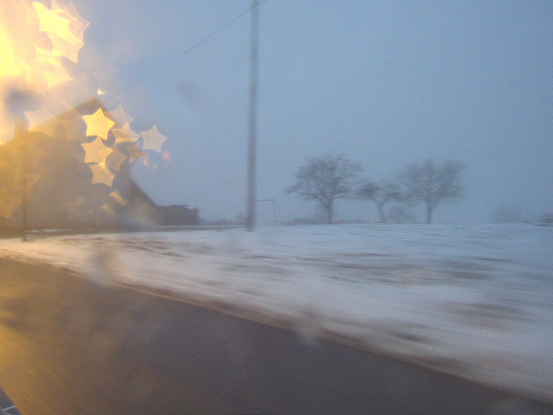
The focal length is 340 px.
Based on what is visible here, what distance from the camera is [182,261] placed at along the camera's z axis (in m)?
8.80

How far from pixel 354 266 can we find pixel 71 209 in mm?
26778

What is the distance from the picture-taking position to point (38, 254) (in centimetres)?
1181

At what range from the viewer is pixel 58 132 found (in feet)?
86.7

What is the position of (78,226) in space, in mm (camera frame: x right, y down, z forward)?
(-16260, 1515, 27352)

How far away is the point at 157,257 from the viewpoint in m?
9.58

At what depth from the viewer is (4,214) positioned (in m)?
23.1

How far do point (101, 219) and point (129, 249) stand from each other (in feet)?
69.5

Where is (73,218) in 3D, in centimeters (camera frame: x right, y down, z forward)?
(-1652, 82, 2706)

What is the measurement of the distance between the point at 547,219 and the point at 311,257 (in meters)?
41.9

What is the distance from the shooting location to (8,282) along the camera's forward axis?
309 inches

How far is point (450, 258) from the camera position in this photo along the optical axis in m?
8.77

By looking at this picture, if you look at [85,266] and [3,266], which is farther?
[3,266]

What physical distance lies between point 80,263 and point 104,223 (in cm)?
2154

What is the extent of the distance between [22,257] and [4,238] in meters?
11.8

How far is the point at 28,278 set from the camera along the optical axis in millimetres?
8446

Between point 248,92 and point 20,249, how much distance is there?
16.2m

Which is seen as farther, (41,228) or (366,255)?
(41,228)

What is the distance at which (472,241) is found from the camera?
13851 mm

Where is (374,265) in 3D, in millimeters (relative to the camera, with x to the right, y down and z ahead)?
(2038, 1180, 7346)

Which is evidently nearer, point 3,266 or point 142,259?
point 142,259

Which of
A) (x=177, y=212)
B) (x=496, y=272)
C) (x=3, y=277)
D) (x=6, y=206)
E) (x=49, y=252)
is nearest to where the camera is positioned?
(x=496, y=272)

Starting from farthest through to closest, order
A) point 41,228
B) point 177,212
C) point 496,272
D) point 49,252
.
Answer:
point 177,212
point 41,228
point 49,252
point 496,272
